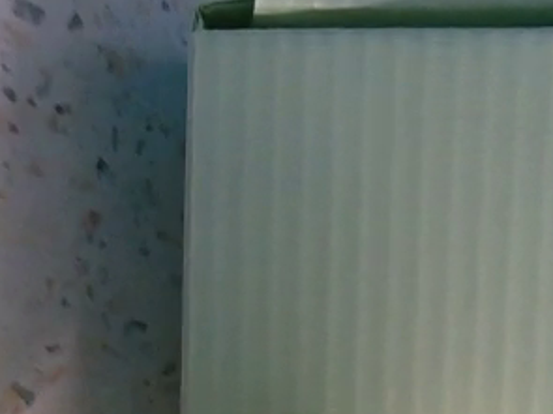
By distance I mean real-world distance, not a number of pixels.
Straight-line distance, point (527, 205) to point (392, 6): 3.0cm.
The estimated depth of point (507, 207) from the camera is 9.3cm.
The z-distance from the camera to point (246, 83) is 9.1cm.
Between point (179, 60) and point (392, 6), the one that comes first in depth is point (392, 6).
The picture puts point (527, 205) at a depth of 9.3cm.
